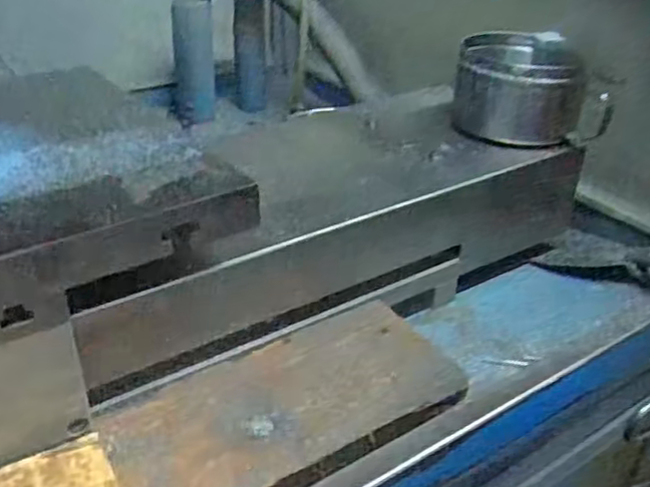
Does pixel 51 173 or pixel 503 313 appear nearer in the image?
pixel 51 173

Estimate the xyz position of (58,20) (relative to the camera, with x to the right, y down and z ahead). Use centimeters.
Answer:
(-39.5, -33.1, 103.2)

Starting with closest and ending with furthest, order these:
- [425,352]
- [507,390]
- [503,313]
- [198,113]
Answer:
1. [507,390]
2. [425,352]
3. [503,313]
4. [198,113]

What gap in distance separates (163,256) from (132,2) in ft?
2.514

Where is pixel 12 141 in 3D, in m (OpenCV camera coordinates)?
(-0.236, -0.077, 0.527)

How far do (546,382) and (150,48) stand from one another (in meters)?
0.868

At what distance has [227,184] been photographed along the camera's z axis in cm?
47.3

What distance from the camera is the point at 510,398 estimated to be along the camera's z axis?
1.696ft

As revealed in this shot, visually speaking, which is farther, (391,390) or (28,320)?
(391,390)

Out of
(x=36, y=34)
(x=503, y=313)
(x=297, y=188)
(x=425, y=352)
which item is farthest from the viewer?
(x=36, y=34)

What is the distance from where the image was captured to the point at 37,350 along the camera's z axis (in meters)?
0.433

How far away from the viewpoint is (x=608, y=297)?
2.372ft

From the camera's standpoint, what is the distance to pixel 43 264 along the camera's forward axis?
405 mm

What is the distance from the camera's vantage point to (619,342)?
0.607 metres

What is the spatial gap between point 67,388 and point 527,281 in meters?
0.561

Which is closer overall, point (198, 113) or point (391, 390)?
point (391, 390)

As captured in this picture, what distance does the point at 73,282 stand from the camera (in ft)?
1.374

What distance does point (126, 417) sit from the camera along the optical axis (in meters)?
0.498

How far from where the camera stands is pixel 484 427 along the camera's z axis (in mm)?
527

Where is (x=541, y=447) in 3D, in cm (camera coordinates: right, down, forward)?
(18.8, 17.7, 60.4)

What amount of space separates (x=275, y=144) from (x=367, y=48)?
0.516m

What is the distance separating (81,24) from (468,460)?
33.96 inches

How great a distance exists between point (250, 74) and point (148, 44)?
0.565 ft
